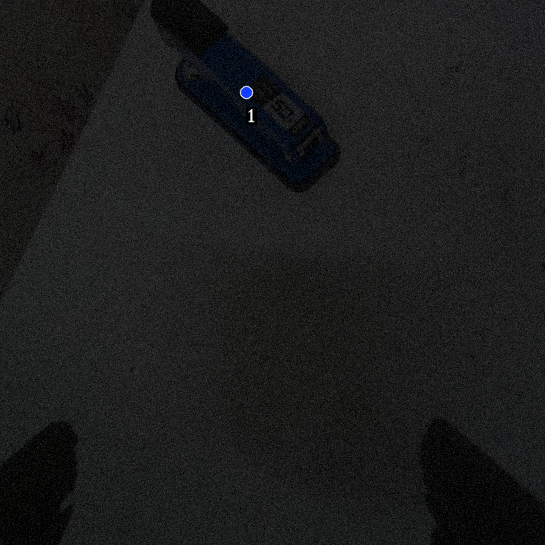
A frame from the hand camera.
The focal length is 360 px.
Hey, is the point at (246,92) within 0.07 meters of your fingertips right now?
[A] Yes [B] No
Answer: B
